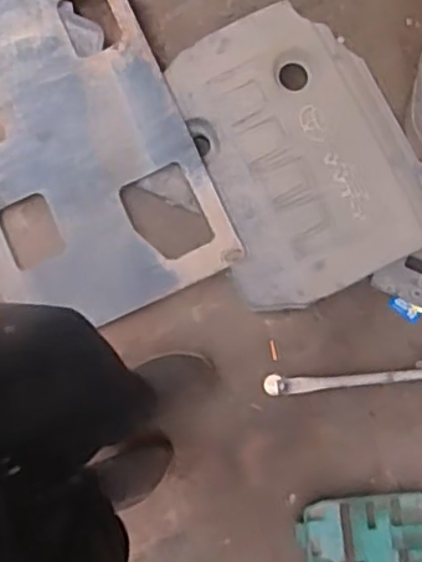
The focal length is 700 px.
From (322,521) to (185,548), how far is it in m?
0.256

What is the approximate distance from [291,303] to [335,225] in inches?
6.66

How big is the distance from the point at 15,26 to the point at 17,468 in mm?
1216

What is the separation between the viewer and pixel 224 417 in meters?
1.340

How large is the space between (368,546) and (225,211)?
0.668 metres

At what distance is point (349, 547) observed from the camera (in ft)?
4.112

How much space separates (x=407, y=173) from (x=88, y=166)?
0.642m

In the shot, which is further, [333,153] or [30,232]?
[30,232]

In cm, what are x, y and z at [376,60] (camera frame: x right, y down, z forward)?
(34.8, -46.5, 142.3)

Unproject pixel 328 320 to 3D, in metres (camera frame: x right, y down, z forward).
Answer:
(0.226, 0.076, 1.337)

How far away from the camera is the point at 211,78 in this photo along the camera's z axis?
1.370 meters

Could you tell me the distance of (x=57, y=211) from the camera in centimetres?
145.3

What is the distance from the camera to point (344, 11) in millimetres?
1439

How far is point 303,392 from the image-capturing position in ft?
4.349

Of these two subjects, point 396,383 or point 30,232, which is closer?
point 396,383

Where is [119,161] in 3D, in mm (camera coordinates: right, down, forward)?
(-185, -244, 1433)

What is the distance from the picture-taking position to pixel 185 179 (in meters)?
1.394

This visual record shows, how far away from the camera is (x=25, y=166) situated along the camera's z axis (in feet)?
4.720

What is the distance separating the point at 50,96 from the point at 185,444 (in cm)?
75.9

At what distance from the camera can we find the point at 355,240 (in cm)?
127.3
